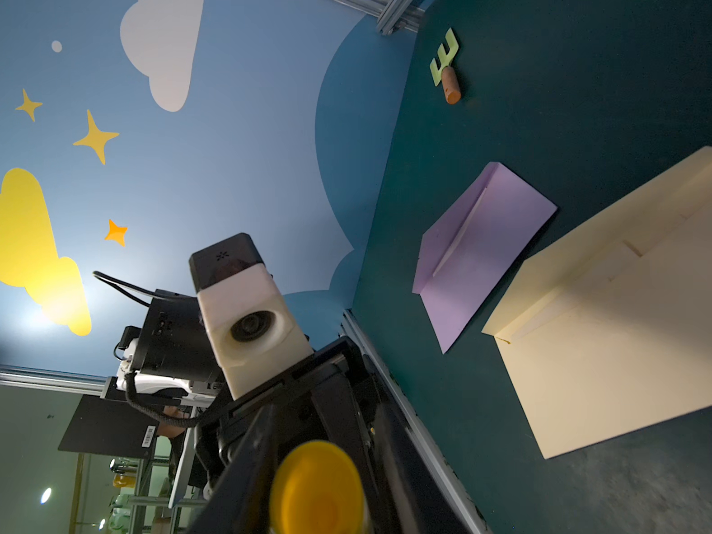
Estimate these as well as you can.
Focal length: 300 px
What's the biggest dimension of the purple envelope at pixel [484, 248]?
~20.7 centimeters
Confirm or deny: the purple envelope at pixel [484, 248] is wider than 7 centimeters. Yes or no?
yes
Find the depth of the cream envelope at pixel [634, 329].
~21.8 centimeters
